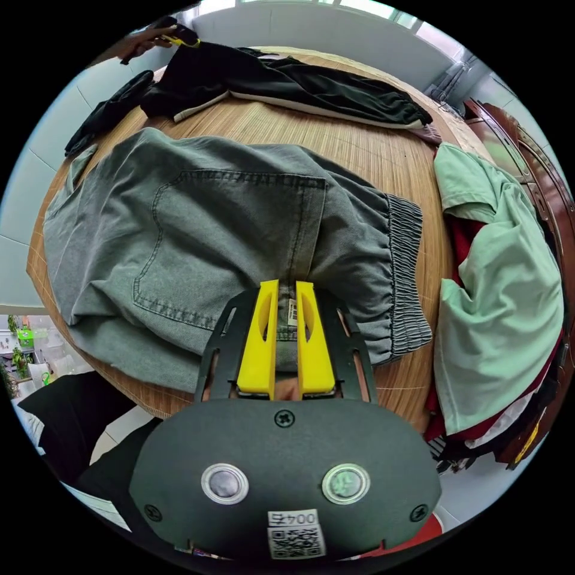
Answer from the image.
Compute the depth of the surface at (314,387) in camera coordinates. I need it in centimetres. Maybe 6 cm.
What's the distance to the surface at (290,405) from the camera position in centimetres? Its depth is about 5 cm.
is the surface at (384,324) behind the surface at (430,249) depth-wise No.
How far is the surface at (395,369) from me, looking through this camera in centimetres? It's roughly 20 cm from the lens.
